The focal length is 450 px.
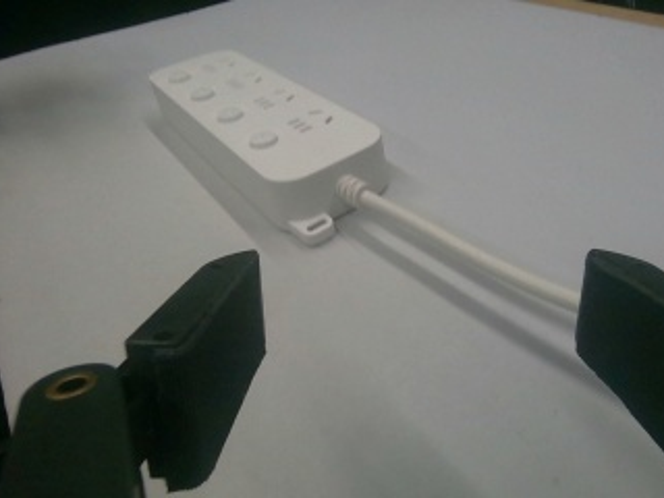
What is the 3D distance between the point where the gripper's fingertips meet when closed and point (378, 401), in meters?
0.063

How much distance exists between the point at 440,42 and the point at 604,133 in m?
0.196

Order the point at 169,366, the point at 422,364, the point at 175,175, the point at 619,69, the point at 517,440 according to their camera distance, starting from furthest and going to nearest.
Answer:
the point at 619,69
the point at 175,175
the point at 422,364
the point at 517,440
the point at 169,366

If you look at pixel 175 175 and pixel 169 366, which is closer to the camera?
pixel 169 366

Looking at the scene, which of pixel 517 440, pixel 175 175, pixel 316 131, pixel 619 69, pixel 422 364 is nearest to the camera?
pixel 517 440

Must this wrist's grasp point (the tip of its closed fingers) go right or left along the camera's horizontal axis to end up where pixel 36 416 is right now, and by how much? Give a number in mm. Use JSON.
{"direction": "left", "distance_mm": 54}

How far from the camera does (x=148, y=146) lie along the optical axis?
32.2cm

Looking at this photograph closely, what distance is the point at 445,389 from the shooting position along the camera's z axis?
0.154m

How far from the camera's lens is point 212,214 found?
25.1 cm

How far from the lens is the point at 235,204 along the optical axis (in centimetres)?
25.4

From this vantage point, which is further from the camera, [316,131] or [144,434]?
[316,131]

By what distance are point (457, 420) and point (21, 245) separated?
23.9 cm

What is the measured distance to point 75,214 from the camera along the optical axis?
26.9cm

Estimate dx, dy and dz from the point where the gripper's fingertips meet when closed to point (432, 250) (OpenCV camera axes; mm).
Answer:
(28, -6, 95)

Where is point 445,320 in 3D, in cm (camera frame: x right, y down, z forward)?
(4.5, 2.8, 17.6)

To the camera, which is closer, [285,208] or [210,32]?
[285,208]

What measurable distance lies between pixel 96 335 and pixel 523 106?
28.3 centimetres

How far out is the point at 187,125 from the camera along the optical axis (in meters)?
0.292

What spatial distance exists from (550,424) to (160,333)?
12.7 centimetres

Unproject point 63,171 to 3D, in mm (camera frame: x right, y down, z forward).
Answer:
(-175, -51, 310)

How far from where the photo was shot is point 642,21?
0.388 m

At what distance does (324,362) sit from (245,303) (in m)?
0.090

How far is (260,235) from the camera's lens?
0.232 m

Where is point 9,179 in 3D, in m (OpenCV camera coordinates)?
(-0.210, -0.045, 0.312)

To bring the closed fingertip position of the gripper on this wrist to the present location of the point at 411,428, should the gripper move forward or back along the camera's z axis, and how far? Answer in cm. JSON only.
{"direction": "forward", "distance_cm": 3.4}

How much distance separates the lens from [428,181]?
0.809ft

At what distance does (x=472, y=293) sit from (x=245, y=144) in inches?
5.45
